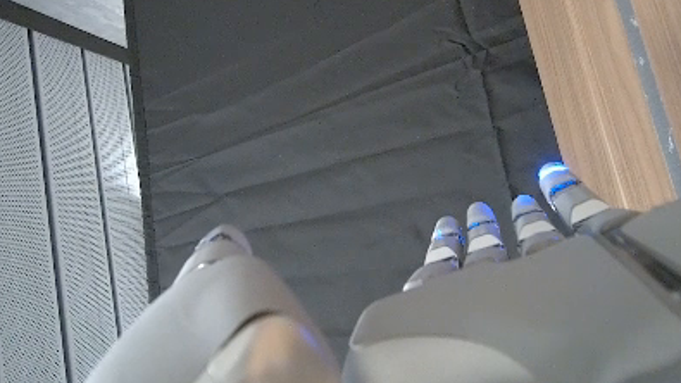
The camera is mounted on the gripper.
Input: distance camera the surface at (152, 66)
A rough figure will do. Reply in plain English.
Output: 939 millimeters from the camera.
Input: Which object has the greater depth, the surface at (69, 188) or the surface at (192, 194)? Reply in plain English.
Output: the surface at (69, 188)
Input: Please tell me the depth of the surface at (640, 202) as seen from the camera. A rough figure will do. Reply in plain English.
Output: It's about 275 millimeters away.
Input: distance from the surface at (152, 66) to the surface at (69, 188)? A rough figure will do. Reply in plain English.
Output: Somewhere around 853 millimeters.
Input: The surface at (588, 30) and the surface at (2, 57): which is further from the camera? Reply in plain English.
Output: The surface at (2, 57) lies farther out.
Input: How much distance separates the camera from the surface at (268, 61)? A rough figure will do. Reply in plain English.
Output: Around 789 millimeters.
